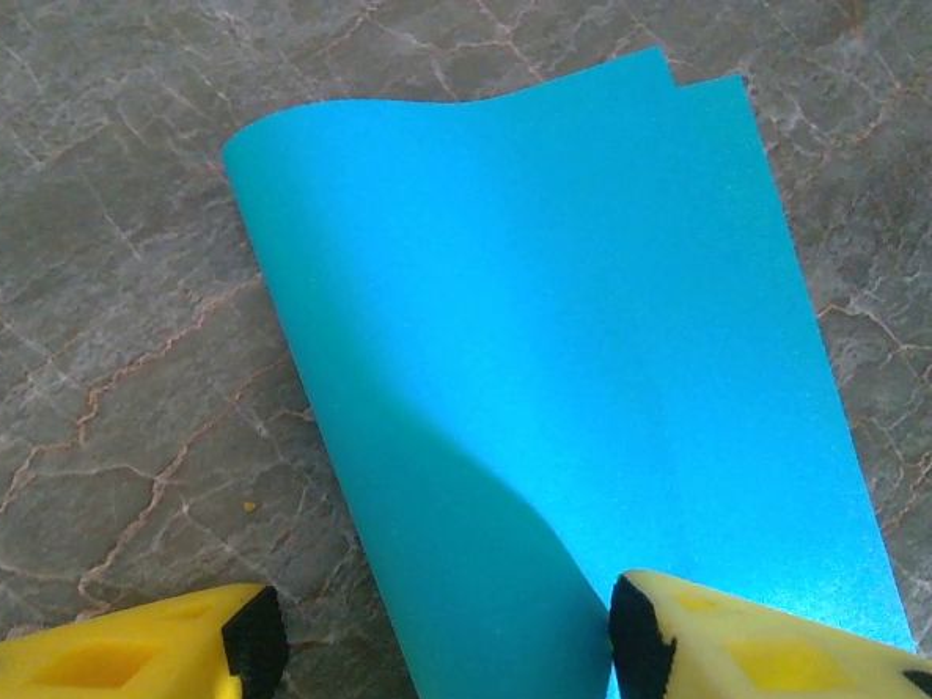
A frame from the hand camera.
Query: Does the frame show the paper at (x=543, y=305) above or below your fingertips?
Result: Above.
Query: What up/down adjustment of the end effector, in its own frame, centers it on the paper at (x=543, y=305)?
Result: Up 0.038 m.
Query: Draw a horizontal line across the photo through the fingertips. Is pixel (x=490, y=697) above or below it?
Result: Below.
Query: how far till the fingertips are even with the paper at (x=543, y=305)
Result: Roughly 0.028 m.
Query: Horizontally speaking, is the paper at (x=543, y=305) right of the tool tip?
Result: Yep
